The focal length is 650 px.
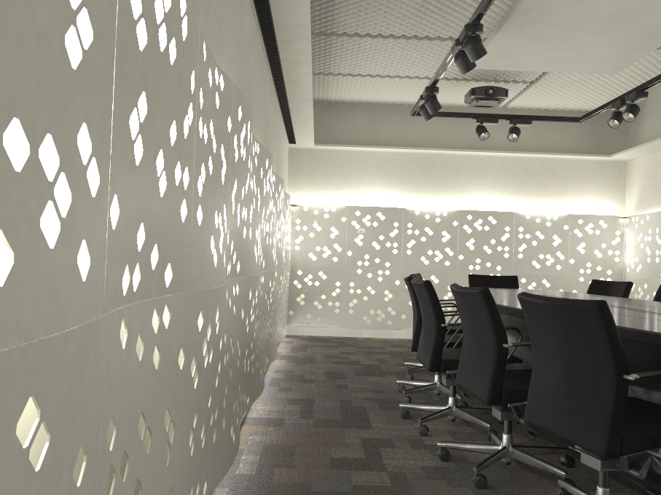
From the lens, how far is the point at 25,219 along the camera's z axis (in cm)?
62

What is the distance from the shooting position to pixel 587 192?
707cm

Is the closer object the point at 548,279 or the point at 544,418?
the point at 544,418

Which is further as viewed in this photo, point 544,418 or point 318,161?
point 318,161

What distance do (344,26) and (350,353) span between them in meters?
2.80

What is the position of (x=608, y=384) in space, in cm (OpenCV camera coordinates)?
(80, 39, 186)

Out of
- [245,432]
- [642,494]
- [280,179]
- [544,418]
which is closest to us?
[544,418]

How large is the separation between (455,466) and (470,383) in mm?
360

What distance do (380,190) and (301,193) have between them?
34.0 inches

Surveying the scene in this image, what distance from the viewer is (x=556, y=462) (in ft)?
9.17

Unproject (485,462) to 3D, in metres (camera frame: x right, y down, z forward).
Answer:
(0.59, 0.83, 2.49)

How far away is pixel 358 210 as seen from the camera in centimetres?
686

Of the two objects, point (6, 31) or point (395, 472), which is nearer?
point (6, 31)

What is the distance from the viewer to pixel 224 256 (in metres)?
2.00

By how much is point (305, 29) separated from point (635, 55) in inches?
82.3

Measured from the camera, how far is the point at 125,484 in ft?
3.43

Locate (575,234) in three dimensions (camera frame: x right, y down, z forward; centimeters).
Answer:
(262, -14, 691)

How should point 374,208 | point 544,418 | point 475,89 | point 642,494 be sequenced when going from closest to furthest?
point 544,418 < point 642,494 < point 475,89 < point 374,208

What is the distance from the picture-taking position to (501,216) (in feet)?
22.6

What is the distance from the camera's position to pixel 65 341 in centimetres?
72

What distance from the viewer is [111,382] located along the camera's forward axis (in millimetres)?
960

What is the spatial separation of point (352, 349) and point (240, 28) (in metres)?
3.92

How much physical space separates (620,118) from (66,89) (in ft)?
15.5
